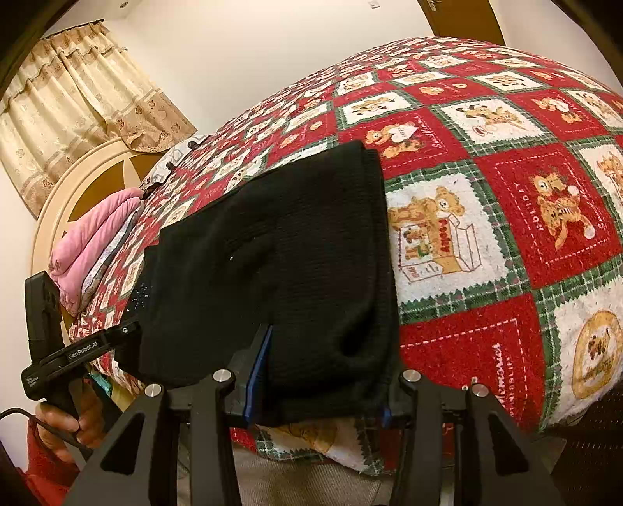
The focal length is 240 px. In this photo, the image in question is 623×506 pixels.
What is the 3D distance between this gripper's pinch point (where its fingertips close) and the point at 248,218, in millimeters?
81

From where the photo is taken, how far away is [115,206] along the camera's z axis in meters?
0.722

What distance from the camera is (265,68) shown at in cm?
161.1

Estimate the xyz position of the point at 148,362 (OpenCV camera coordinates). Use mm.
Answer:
(-142, 81, 158)

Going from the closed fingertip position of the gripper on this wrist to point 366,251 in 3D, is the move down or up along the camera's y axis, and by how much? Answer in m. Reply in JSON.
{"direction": "up", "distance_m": 0.045}

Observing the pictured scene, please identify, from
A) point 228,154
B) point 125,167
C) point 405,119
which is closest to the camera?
point 405,119

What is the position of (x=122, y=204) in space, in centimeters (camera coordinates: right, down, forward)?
(-81.2, -26.7, 74.9)

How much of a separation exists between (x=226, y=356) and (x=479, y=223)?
16.1 centimetres

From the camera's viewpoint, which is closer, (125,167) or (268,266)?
(268,266)

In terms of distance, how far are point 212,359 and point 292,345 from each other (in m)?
0.062

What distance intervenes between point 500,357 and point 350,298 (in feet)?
0.252

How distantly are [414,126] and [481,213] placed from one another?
0.359 feet

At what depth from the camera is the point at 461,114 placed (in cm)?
15.0

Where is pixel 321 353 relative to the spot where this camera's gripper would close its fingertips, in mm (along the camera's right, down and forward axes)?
(2, -2, -37)

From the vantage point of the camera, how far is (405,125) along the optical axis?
17.5 cm

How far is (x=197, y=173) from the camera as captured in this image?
0.547 meters

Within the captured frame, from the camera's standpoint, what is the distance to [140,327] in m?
0.190

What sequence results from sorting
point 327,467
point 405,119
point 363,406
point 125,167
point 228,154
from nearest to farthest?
point 363,406 < point 327,467 < point 405,119 < point 228,154 < point 125,167

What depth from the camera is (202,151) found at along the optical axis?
879 millimetres

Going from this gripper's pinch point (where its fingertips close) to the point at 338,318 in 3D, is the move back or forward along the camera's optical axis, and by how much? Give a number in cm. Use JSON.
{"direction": "back", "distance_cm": 2.8}

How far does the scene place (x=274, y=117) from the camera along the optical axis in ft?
1.805

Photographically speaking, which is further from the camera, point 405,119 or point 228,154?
point 228,154

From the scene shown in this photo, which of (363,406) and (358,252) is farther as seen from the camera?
(358,252)

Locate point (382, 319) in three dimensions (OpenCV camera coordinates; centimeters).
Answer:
(3.0, 2.3, 10.0)

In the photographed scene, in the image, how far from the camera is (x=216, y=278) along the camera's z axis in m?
0.147

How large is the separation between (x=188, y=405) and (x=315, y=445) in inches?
3.05

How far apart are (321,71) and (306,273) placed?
1.386 m
